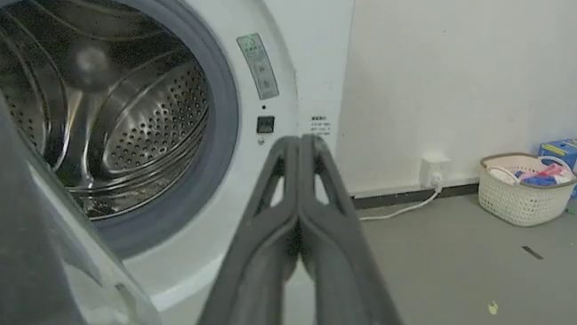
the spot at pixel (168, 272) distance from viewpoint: 0.57 m
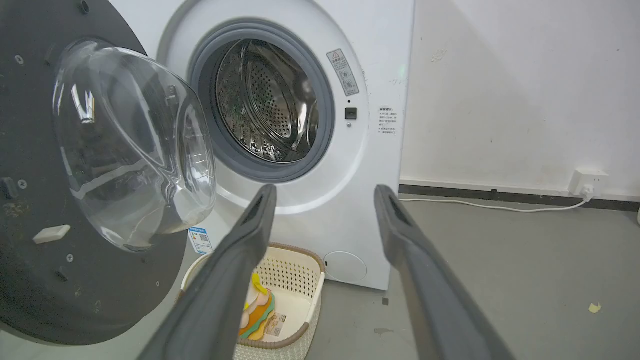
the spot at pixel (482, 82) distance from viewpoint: 0.81 m
